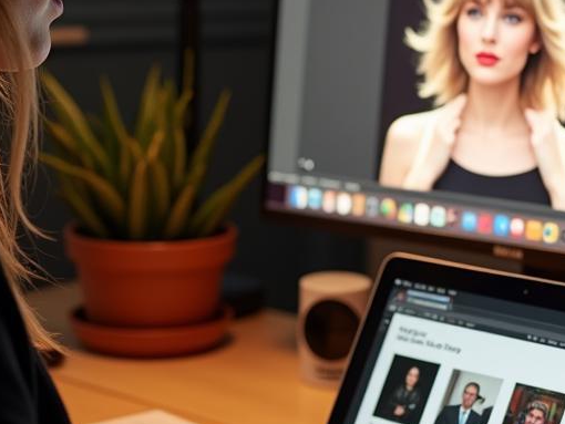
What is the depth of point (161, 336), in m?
1.60
